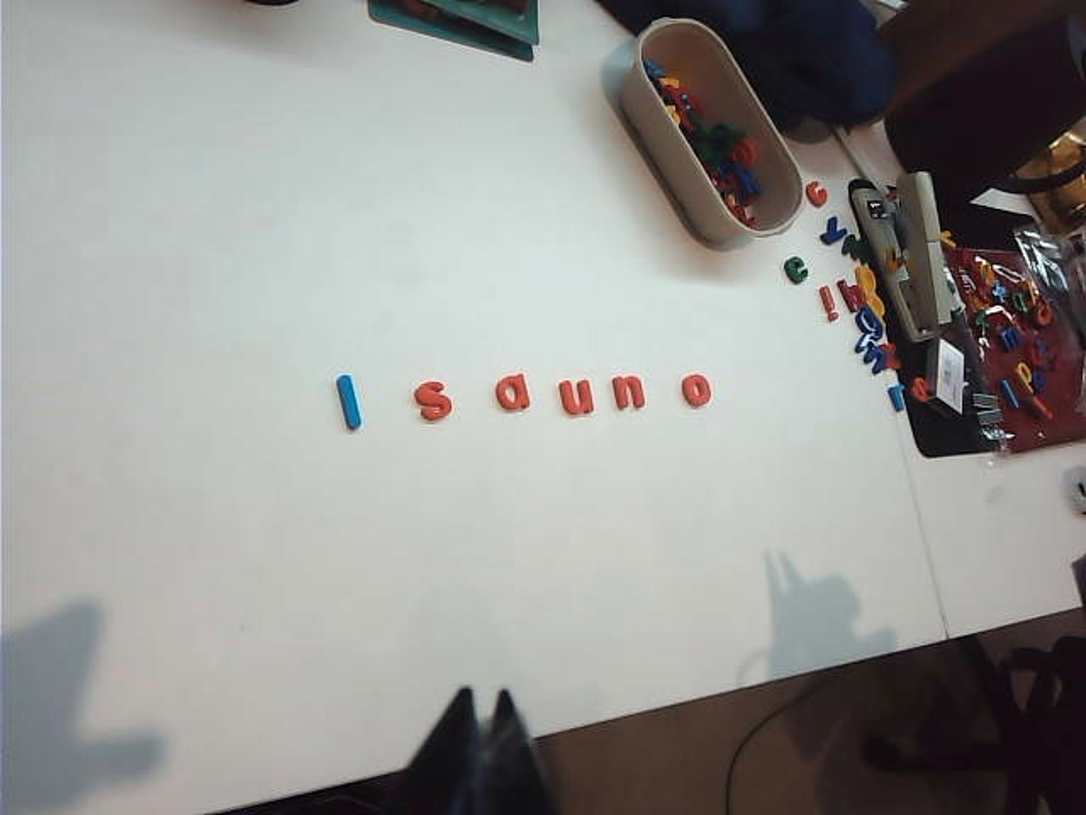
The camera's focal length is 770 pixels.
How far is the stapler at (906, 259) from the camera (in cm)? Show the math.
Actual size ≈ 14.4 cm
Edge pixels: (892, 199), (926, 341)
Size in the image = √((926 − 892)² + (341 − 199)²) = 146 px
Depth = focal length × actual size ÷ size in the image = 770 × 14.4 ÷ 146 = 75.9 cm
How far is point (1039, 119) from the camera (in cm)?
75.5
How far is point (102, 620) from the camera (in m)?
0.360
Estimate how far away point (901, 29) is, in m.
0.722
